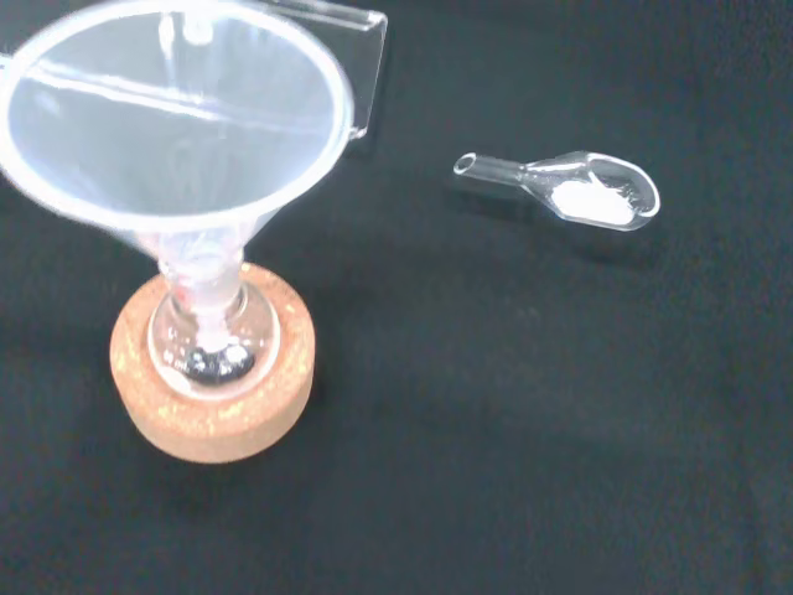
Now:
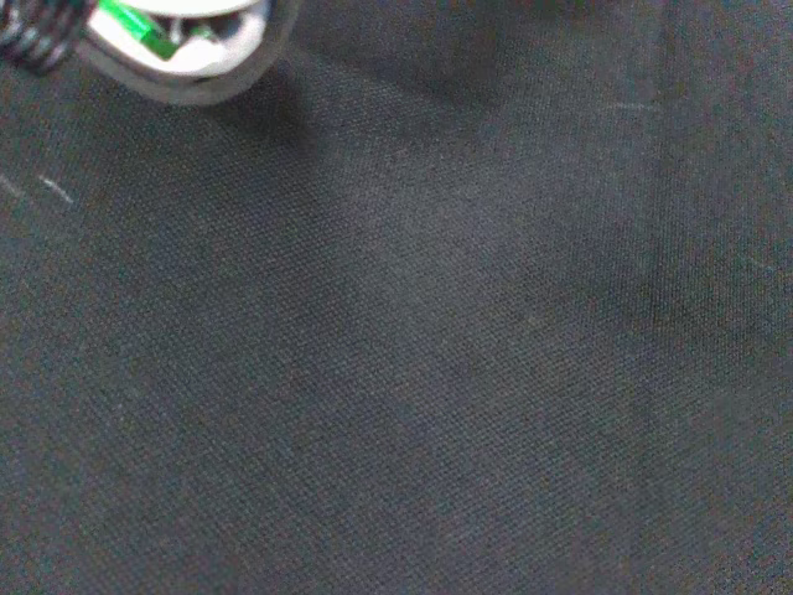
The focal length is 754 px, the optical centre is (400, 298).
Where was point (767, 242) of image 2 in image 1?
[775, 299]
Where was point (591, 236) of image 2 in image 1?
[708, 303]
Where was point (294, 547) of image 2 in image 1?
[634, 404]
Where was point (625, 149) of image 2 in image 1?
[713, 271]
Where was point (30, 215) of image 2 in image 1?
[529, 315]
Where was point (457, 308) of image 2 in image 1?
[666, 331]
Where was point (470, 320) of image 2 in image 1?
[671, 335]
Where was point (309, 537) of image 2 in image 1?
[637, 402]
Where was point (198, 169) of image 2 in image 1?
[571, 295]
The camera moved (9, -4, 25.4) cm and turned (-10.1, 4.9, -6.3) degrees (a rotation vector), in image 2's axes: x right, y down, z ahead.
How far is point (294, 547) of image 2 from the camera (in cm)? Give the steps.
In image 1: (634, 404)
Lens distortion: small
With the camera's turn undone = (634, 404) rotated by (10.1, -4.9, 6.3) degrees = (557, 290)
Parallax in x = 557 − 294 = 263 px
Pixels from centre = 557 − 400 = 157 px
Depth = (focal length × move right − pixels from centre × move ahead) / parallax = (754 × 9 − 157 × 25.4) / 263 = (6786 − 3987.8) / 263 = 2798.2 / 263 = 10.6 cm
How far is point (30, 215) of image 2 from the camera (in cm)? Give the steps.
In image 1: (529, 315)
Lens distortion: small
With the camera's turn undone = (529, 315) rotated by (10.1, -4.9, 6.3) degrees = (469, 192)
Parallax in x = 469 − 30 = 439 px
Pixels from centre = 469 − 400 = 69 px
Depth = (focal length × move right − pixels from centre × move ahead) / parallax = (754 × 9 − 69 × 25.4) / 439 = (6786 − 1752.6) / 439 = 5033.4 / 439 = 11.5 cm
